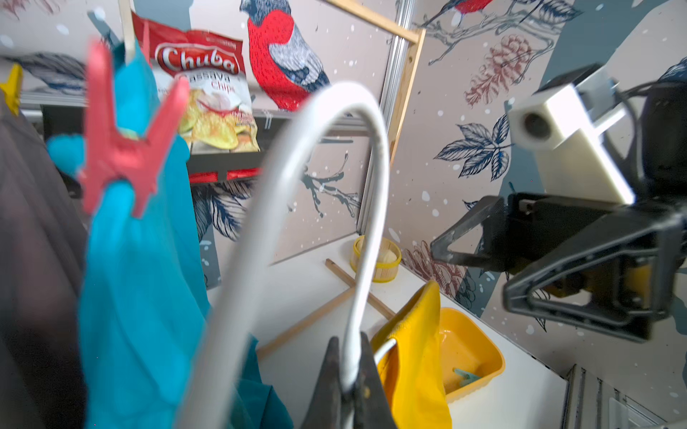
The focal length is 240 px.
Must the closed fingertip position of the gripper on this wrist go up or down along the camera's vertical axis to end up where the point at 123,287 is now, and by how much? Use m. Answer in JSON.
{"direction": "up", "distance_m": 0.028}

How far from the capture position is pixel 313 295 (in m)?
0.674

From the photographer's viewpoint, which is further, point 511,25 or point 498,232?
point 511,25

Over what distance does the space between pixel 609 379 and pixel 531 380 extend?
7.77 inches

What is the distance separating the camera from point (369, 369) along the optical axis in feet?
0.248

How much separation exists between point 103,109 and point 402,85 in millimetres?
483

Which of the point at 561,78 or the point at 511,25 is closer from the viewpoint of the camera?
the point at 561,78

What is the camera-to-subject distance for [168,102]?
0.234ft

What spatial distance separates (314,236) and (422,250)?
39.7 centimetres

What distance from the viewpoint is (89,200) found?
0.248 ft

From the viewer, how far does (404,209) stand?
2.944 ft

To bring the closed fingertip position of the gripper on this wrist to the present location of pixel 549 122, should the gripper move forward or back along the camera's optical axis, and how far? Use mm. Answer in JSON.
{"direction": "forward", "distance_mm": 58}

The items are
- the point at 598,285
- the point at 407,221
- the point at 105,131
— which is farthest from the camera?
the point at 407,221

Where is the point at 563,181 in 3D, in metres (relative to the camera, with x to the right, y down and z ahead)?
(0.166, -0.020, 0.181)

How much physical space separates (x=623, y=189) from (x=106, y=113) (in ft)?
0.843

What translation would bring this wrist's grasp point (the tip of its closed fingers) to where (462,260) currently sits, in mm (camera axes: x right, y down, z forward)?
(103, -9, 112)

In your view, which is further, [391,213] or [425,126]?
[391,213]

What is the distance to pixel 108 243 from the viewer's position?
7.1 centimetres

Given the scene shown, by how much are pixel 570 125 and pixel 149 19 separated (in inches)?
23.67

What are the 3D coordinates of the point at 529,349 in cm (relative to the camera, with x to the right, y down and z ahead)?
(52.7, 36.8, 68.0)

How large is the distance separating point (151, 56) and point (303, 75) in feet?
1.119

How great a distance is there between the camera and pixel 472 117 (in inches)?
26.60

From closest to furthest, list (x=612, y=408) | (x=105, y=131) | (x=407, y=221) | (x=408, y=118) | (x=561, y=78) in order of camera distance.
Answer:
(x=105, y=131) < (x=561, y=78) < (x=612, y=408) < (x=408, y=118) < (x=407, y=221)

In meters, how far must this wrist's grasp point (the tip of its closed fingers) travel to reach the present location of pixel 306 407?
0.453

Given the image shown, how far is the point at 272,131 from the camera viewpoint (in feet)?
1.897

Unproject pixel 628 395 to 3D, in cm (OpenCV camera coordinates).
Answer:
(65.6, 39.9, 55.1)

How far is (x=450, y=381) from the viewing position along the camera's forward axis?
516 millimetres
